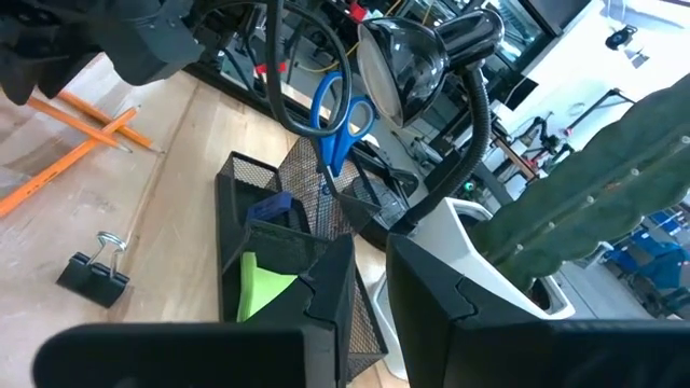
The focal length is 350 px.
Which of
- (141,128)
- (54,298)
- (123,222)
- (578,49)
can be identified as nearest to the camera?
(54,298)

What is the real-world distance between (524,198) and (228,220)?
0.25 m

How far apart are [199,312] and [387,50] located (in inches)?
11.85

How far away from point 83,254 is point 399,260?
20.3 centimetres

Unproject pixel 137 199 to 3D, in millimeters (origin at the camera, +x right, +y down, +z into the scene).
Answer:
(-164, 7, 278)

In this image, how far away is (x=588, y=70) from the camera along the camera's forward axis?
426.6cm

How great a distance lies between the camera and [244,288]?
25.6 centimetres

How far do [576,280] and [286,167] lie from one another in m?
4.74

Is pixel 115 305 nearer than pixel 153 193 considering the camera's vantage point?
Yes

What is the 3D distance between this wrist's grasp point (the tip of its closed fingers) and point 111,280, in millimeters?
177

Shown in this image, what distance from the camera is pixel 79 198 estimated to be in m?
0.25

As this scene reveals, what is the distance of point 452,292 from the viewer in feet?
0.23

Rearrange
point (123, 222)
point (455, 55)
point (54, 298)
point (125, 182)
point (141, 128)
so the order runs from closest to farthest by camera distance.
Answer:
point (54, 298) → point (123, 222) → point (125, 182) → point (141, 128) → point (455, 55)

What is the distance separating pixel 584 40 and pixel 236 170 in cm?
537.4

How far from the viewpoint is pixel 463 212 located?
33.8cm

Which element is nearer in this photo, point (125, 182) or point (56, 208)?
point (56, 208)

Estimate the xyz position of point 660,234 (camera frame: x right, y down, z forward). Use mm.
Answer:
(4687, 638, 5091)

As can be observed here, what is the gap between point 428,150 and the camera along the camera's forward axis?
4.01 m

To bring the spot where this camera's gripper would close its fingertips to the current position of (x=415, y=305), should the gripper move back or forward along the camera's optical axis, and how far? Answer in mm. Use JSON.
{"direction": "back", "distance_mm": 30}

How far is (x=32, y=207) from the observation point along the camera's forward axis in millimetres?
223

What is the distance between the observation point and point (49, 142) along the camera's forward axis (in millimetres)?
264

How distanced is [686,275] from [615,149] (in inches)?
247.94

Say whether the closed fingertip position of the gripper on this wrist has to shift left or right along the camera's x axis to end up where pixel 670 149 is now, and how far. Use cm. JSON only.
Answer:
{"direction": "right", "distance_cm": 20.5}

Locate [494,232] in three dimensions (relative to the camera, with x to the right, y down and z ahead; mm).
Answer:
(130, 35, 299)

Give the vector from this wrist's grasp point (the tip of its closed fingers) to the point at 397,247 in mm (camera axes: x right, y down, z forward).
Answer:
(4, -3, -15)

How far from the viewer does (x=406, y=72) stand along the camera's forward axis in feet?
1.22

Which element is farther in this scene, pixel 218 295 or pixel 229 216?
pixel 229 216
